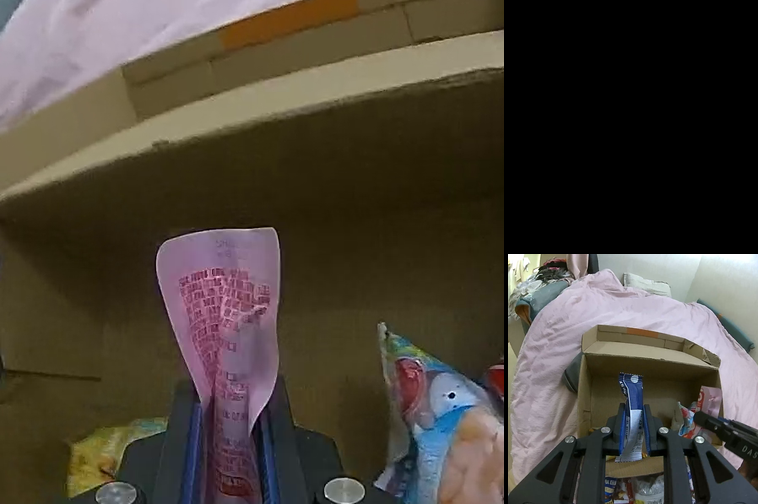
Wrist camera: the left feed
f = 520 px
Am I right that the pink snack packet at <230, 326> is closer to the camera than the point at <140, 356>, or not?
Yes.

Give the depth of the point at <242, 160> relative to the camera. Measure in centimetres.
From where the picture was taken, the point at <242, 160> is about 19.4 cm away.

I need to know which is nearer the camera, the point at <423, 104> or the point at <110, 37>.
Out of the point at <423, 104> and the point at <110, 37>, closest to the camera is the point at <423, 104>.

